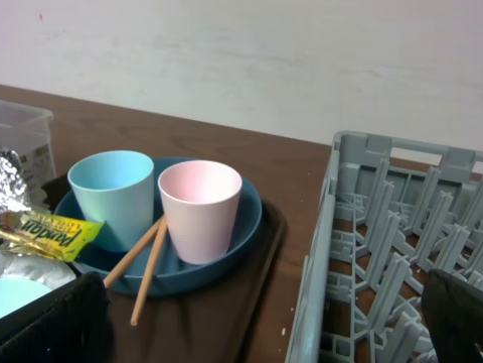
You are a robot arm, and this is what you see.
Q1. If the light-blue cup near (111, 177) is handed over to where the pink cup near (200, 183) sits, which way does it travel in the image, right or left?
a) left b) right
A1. b) right

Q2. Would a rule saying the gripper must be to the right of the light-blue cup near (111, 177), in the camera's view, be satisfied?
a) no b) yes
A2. b) yes

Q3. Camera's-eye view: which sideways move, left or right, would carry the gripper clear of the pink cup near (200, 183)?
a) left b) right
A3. b) right

